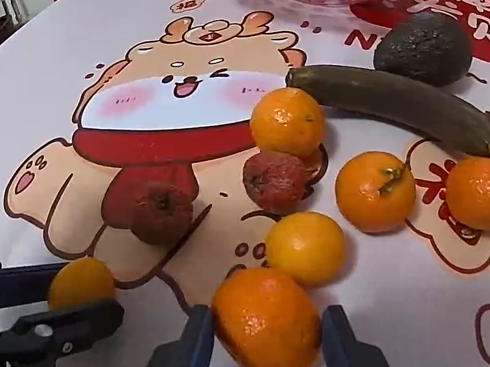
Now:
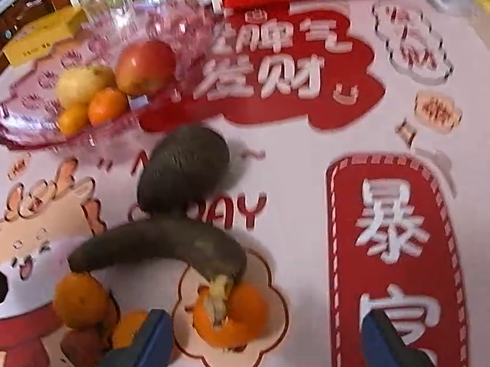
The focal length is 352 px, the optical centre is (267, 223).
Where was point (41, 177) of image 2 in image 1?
[221, 17]
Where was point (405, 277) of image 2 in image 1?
out of view
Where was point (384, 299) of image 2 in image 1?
out of view
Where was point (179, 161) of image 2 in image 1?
[439, 37]
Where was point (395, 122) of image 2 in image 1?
out of view
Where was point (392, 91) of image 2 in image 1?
out of view
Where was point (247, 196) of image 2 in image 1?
hidden
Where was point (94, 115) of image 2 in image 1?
out of view
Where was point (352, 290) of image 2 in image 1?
out of view
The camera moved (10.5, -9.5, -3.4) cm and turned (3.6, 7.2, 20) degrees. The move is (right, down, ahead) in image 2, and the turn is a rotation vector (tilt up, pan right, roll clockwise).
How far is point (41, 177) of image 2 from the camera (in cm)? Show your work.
Same point in image 1: (221, 17)
Lens distortion: too large to triangulate
Depth by eye ≈ 32.6 cm
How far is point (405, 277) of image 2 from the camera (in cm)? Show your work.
Same point in image 1: out of view, so can't triangulate
Depth by eye ≈ 22.5 cm
